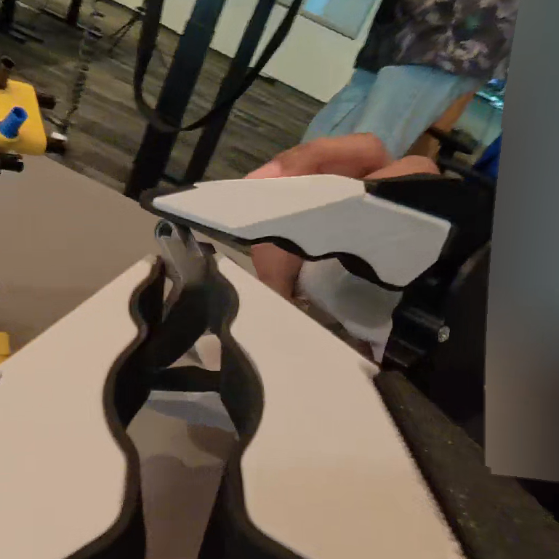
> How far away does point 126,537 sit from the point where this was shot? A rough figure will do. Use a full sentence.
In camera coordinates, point 126,537 has a depth of 7 cm.
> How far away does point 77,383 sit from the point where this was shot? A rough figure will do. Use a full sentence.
In camera coordinates, point 77,383 has a depth of 9 cm.
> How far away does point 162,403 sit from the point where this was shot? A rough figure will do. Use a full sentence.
In camera coordinates, point 162,403 has a depth of 17 cm.
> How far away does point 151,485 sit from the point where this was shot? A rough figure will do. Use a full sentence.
In camera coordinates, point 151,485 has a depth of 22 cm.
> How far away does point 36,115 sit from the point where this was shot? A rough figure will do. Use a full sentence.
In camera coordinates, point 36,115 has a depth of 17 cm.
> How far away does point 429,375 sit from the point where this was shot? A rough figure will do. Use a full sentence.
In camera coordinates, point 429,375 has a depth of 22 cm.
